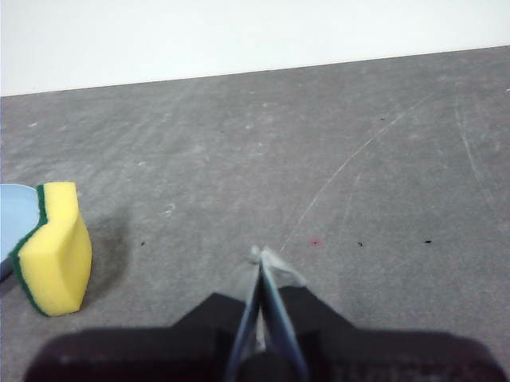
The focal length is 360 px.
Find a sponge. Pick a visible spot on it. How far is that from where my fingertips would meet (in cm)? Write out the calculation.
Where the fingertips would meet: pixel (261, 259), depth ≈ 13.4 cm
Sponge: pixel (52, 259), depth ≈ 24.5 cm
Forward = object depth − fingertip depth = 24.5 − 13.4 = 11.1 cm
Right of the fingertips ≈ -14.2 cm
Down from the fingertips ≈ 2.1 cm
Distance = √(forward² + right² + down²) = √(11.1² + (-14.2)² + 2.1²) = 18.1 cm
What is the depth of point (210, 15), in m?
0.708
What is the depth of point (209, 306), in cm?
8.8
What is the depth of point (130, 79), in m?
0.796
